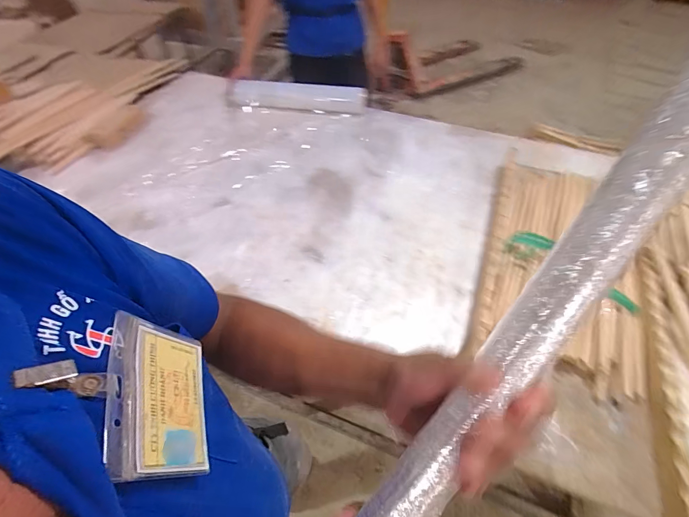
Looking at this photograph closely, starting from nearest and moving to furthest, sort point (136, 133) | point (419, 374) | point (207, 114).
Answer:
point (419, 374) < point (136, 133) < point (207, 114)

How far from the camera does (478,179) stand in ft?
3.644

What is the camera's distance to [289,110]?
1.351 m

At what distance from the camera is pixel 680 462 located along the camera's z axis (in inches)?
21.49

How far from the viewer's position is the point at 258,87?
1353mm

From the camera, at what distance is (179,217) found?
97.9 centimetres

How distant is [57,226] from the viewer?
0.754 feet

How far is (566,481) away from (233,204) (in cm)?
97.2

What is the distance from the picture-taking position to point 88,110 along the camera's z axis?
119.7 cm

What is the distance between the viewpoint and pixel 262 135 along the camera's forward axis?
49.12 inches

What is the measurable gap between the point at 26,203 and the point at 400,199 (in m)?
0.918

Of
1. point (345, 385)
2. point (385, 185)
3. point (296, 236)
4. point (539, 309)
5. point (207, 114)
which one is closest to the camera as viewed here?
point (539, 309)

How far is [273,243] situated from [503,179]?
0.716m

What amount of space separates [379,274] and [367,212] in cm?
22.8

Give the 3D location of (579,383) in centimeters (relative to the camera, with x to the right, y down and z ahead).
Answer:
(45.6, 24.3, 67.1)

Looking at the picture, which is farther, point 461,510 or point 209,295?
point 461,510

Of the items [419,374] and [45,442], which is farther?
[419,374]

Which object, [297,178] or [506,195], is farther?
[297,178]

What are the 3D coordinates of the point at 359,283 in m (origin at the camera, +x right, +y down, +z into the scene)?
(0.036, 0.061, 0.844)

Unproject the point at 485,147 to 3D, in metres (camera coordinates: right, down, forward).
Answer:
(0.487, -0.385, 1.196)

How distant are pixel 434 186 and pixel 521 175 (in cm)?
25.8

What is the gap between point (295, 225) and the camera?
0.964 meters

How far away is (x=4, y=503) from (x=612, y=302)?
0.937 m
